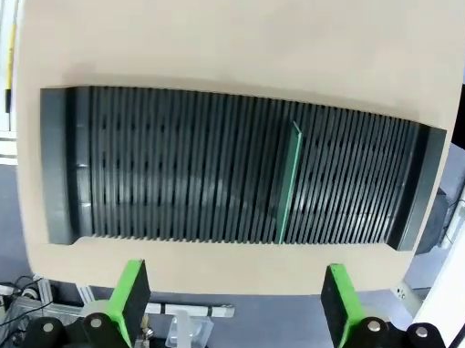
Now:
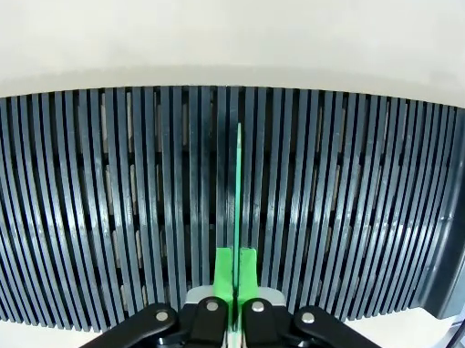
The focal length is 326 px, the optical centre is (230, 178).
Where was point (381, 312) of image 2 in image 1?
[359, 242]
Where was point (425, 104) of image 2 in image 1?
[390, 118]
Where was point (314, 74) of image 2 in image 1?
[328, 95]
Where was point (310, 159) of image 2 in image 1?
[326, 144]
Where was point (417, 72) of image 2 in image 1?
[388, 97]
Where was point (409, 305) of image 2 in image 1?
[378, 240]
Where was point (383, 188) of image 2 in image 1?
[363, 163]
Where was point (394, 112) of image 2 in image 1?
[372, 121]
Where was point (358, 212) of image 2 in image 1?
[348, 176]
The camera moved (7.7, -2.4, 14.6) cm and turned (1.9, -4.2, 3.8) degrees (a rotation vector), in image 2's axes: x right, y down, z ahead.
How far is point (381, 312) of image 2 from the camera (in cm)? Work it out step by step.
In image 1: (359, 242)
Lens distortion: too large to triangulate
Estimated depth ≈ 24.3 cm
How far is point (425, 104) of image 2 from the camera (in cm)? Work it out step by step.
In image 1: (390, 118)
Lens distortion: too large to triangulate
Estimated depth ≈ 19.1 cm
